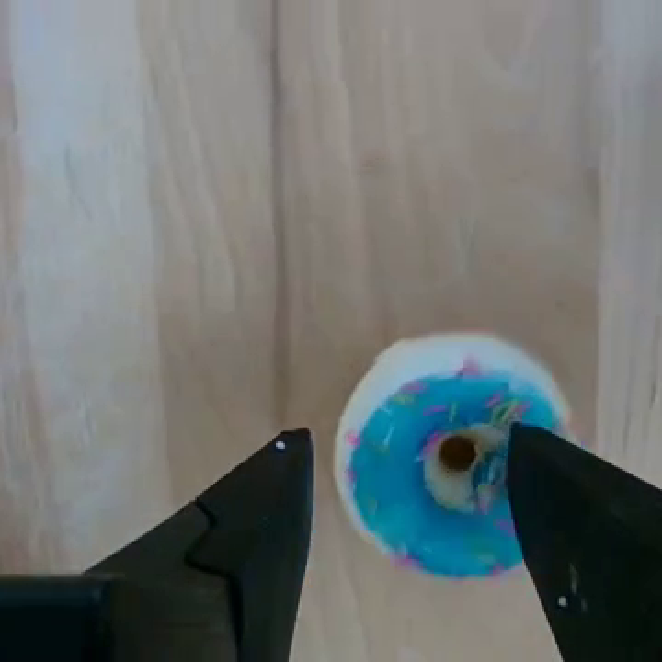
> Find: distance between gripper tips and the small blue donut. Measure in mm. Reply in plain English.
My estimate: 24 millimetres.
